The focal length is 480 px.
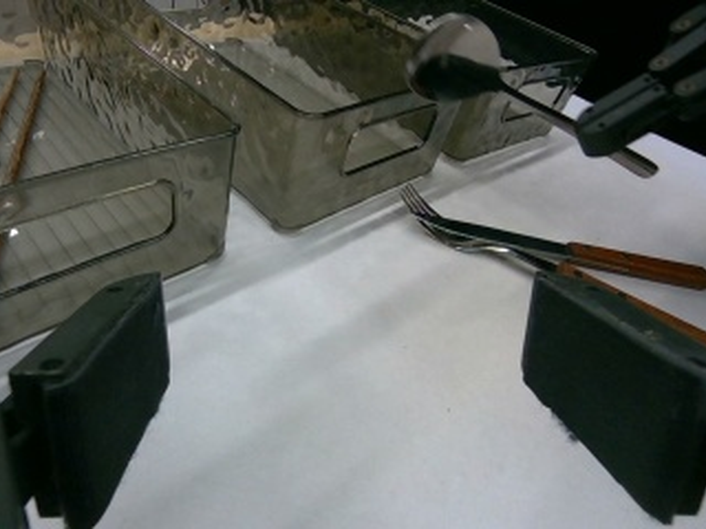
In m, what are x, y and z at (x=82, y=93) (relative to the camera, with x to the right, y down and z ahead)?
(-0.188, -0.119, 0.316)

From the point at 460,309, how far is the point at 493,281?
0.038m

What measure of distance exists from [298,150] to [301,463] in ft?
0.475

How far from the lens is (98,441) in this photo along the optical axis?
65mm

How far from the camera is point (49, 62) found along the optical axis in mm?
342

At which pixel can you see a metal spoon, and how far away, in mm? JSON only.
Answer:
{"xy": [457, 60], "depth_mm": 251}

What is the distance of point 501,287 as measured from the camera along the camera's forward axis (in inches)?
11.40

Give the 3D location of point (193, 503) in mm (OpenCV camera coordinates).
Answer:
(-56, 84, 162)

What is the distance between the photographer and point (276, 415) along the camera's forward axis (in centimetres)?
19.4

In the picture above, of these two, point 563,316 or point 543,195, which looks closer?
point 563,316

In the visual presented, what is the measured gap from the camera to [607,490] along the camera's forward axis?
8.21 inches

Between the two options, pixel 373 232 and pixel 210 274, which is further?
pixel 373 232

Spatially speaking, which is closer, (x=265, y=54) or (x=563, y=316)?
(x=563, y=316)

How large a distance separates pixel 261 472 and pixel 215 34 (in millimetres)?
417

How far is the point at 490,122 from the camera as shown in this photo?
372mm

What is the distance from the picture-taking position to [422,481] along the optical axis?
0.190 metres

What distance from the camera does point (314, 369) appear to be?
0.708 ft
